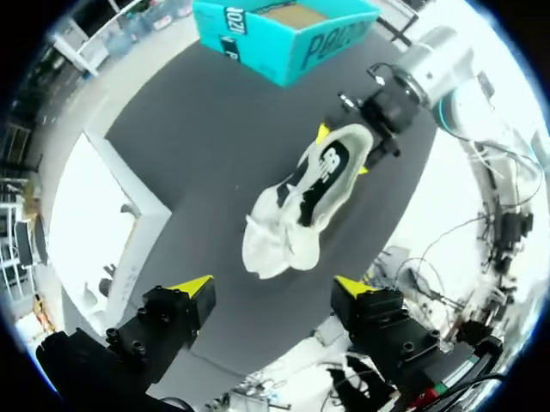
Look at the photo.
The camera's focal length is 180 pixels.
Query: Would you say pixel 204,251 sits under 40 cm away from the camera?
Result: Yes.
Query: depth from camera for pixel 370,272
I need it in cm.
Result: 102.5
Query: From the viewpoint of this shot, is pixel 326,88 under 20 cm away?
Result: No.
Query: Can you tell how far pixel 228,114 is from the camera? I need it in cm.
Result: 31.3
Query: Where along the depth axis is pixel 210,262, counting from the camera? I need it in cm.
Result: 31.7
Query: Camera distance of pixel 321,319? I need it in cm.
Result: 34.3
